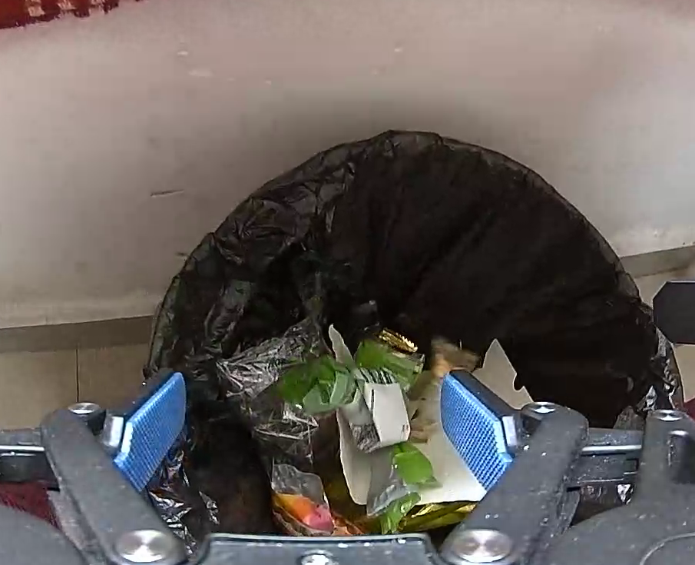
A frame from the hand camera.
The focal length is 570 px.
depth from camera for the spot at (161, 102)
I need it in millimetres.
It's about 317 millimetres away.
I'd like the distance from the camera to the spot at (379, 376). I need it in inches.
14.9 inches or so.
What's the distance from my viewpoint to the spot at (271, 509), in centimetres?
It's 34.7 centimetres away.
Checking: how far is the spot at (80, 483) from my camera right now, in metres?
Roughly 0.070 metres.
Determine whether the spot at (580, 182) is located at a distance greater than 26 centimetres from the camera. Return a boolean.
true
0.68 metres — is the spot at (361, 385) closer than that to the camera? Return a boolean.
true
